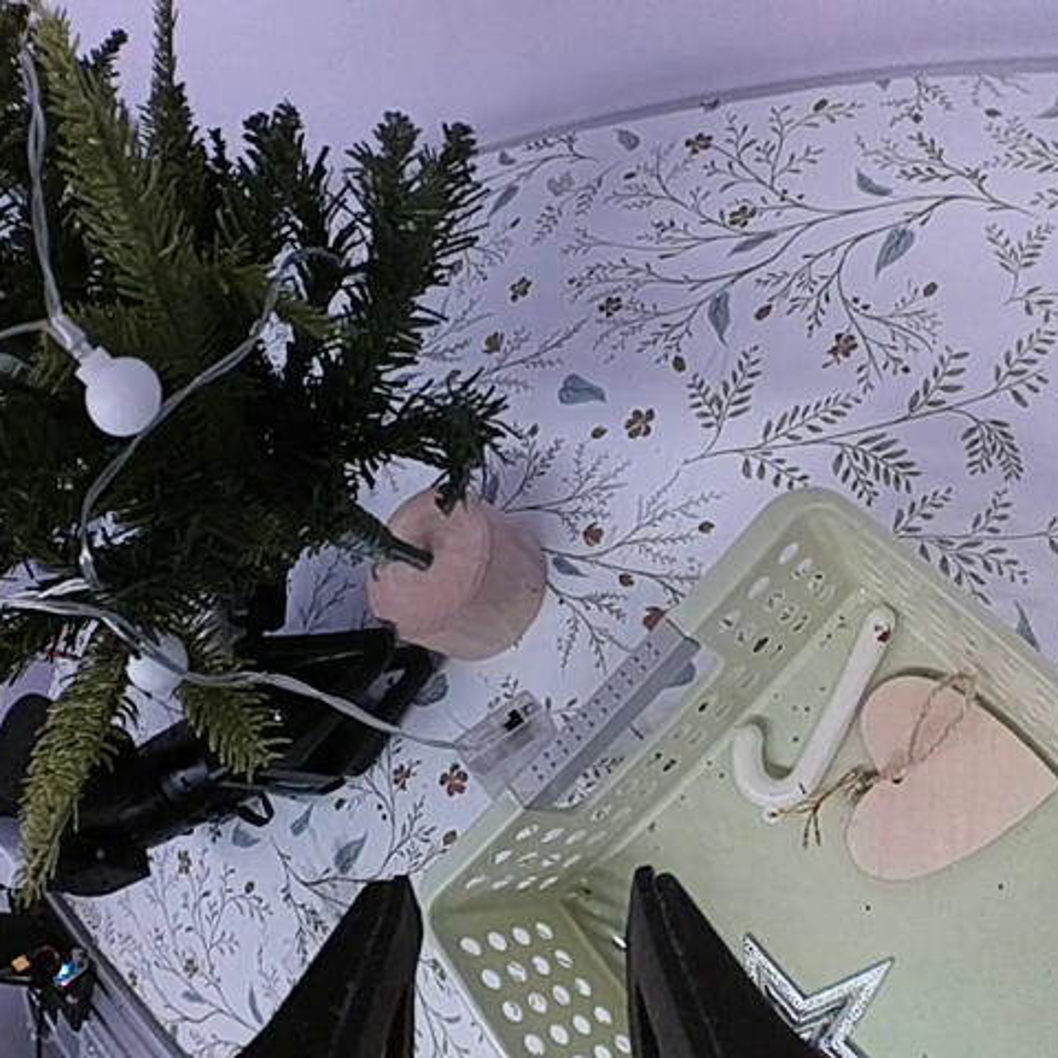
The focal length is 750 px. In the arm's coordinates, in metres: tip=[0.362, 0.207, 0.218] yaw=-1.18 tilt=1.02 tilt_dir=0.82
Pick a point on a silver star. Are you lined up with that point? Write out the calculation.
Silver star: pixel (825, 1015)
Where the gripper would land if lowered vertically: (830, 855)
Gap right in the picture ≈ -0.004 m
Gap up in the picture ≈ -0.063 m
Picture right, in the arm's axes = (cos(yaw), sin(yaw)) = (cos(-1.18), sin(-1.18)) = (0.381, -0.925)
Picture up, in the arm's axes = (-sin(yaw), cos(yaw)) = (0.925, 0.381)
Move = gap right × picture right + gap up × picture up = -0.004 × (0.381, -0.925) + (-0.063) × (0.925, 0.381) = (-0.060, -0.020) m
Target = tip + move = (0.362, 0.207) + (-0.060, -0.020) = (0.302, 0.187) m
Distance to move = √((-0.060)² + (-0.020)²) = 0.063 m
Lined up (within 0.02 m)? 0.063 ≥ 0.02, so no
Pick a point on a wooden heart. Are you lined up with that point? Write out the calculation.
Wooden heart: pixel (918, 825)
Where the gripper would land if lowered vertically: (830, 855)
Gap right in the picture ≈ 0.036 m
Gap up in the picture ≈ 0.007 m
Picture right, in the arm's axes = (cos(yaw), sin(yaw)) = (cos(-1.18), sin(-1.18)) = (0.381, -0.925)
Picture up, in the arm's axes = (-sin(yaw), cos(yaw)) = (0.925, 0.381)
Move = gap right × picture right + gap up × picture up = 0.036 × (0.381, -0.925) + 0.007 × (0.925, 0.381) = (0.020, -0.031) m
Target = tip + move = (0.362, 0.207) + (0.020, -0.031) = (0.382, 0.176) m
Distance to move = √(0.020² + (-0.031)²) = 0.037 m
Lined up (within 0.02 m)? 0.037 ≥ 0.02, so no
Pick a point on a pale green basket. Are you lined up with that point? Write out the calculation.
Pale green basket: pixel (1056, 946)
Where the gripper would land if lowered vertically: (830, 855)
Gap right in the picture ≈ 0.084 m
Gap up in the picture ≈ -0.049 m
Picture right, in the arm's axes = (cos(yaw), sin(yaw)) = (cos(-1.18), sin(-1.18)) = (0.381, -0.925)
Picture up, in the arm's axes = (-sin(yaw), cos(yaw)) = (0.925, 0.381)
Move = gap right × picture right + gap up × picture up = 0.084 × (0.381, -0.925) + (-0.049) × (0.925, 0.381) = (-0.013, -0.096) m
Target = tip + move = (0.362, 0.207) + (-0.013, -0.096) = (0.349, 0.111) m
Distance to move = √((-0.013)² + (-0.096)²) = 0.097 m
Lined up (within 0.02 m)? 0.097 ≥ 0.02, so no
